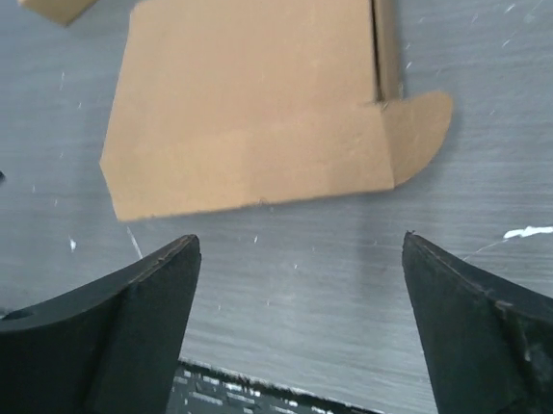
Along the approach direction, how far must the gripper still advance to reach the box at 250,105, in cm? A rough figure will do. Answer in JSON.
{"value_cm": 17}
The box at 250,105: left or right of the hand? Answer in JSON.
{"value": "left"}
